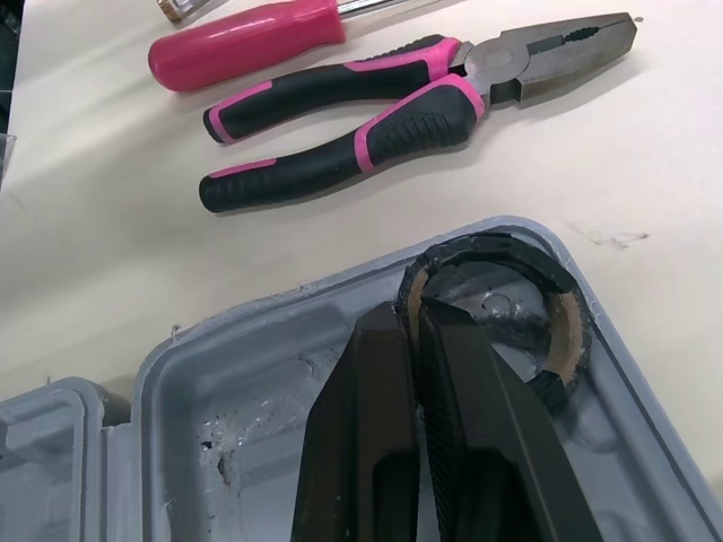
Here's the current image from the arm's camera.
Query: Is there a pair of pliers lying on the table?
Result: Yes, a pair of pliers is lying on the table.
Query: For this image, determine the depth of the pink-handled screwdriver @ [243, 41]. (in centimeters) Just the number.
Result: 18.8
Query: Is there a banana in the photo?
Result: No, there is no banana in view.
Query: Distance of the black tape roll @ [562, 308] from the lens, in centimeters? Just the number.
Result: 10.2
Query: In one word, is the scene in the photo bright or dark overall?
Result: Bright
